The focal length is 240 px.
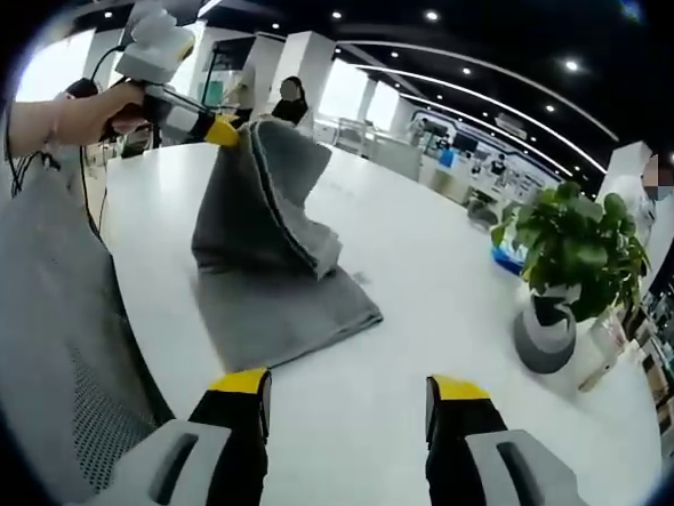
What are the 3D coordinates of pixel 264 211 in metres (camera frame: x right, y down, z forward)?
(-0.085, -0.048, 0.272)

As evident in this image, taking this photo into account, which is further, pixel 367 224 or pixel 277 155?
pixel 367 224

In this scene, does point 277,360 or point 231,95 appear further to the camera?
point 231,95

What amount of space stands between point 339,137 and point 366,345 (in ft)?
10.92

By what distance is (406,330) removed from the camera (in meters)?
0.28

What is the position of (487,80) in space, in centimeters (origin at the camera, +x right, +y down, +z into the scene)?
(284.8, -338.6, 307.8)

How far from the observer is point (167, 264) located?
26.0 centimetres

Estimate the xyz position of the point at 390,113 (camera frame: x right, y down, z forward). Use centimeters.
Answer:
(133.1, -359.7, 535.5)

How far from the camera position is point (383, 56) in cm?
388.3

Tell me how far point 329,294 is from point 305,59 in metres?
4.50

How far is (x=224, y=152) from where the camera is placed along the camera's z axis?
9.46 inches

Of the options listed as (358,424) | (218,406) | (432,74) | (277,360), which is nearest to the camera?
(218,406)

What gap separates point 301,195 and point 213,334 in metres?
0.19

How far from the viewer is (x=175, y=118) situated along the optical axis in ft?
0.54

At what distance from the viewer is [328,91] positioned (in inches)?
166.12

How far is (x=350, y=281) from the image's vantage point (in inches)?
12.69

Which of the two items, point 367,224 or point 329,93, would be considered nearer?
point 367,224

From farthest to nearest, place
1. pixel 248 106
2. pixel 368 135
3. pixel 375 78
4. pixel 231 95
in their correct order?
pixel 375 78
pixel 368 135
pixel 248 106
pixel 231 95

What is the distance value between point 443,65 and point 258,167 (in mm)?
5273

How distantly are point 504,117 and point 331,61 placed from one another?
4.00 meters

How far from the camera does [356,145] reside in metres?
3.02

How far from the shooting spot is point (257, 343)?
21.3 centimetres

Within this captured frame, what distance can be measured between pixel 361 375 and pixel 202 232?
0.25 meters
